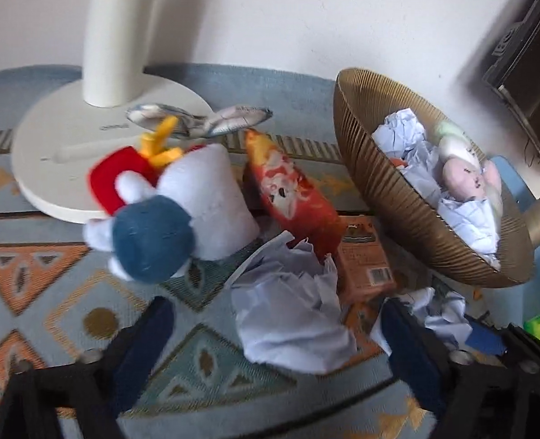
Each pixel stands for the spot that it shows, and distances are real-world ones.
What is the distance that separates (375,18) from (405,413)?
0.358 meters

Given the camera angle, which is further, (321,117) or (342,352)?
(321,117)

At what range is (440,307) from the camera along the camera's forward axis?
130mm

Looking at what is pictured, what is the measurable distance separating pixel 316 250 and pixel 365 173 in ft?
0.216

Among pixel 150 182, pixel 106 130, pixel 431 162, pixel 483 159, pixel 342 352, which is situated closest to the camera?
pixel 342 352

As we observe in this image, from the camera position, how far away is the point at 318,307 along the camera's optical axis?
0.100 m

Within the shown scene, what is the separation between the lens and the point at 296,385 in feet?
0.401

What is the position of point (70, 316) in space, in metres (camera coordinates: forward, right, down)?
(0.101, -0.095, 0.046)

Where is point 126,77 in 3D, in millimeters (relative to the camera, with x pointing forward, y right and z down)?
(159, -103, -102)

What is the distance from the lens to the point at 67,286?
10.8 centimetres

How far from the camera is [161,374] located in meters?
0.104

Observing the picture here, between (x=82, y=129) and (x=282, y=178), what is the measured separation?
0.452ft

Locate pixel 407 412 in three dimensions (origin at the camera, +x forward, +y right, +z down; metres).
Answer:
(0.127, 0.086, 0.122)

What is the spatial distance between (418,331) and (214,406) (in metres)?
0.093

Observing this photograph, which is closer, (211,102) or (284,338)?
(284,338)

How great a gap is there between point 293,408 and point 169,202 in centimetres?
11.5

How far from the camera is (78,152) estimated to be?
137 millimetres

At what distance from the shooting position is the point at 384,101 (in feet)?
0.958

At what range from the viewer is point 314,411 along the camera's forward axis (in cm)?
11.5

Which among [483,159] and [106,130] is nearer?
[106,130]

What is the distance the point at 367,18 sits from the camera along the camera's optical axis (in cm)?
22.7

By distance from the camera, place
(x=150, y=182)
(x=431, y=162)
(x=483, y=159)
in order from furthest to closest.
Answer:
(x=483, y=159), (x=431, y=162), (x=150, y=182)

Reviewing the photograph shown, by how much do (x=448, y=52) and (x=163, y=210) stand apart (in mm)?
401
